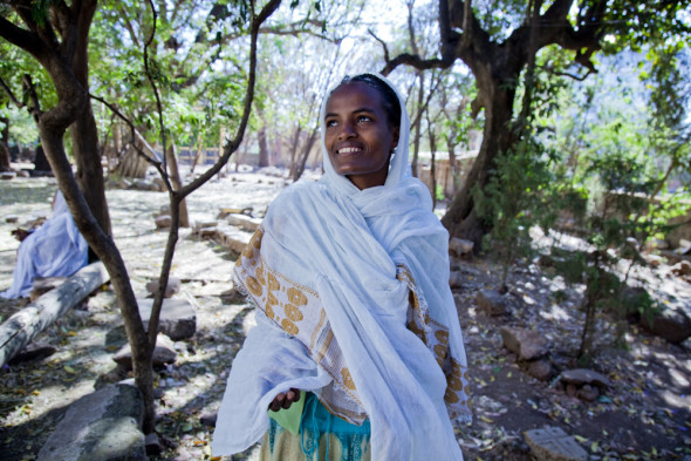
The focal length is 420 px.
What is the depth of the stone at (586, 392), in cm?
390.2
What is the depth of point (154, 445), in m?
2.72
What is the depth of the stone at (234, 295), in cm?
574.6
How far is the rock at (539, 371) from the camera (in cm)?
422.7
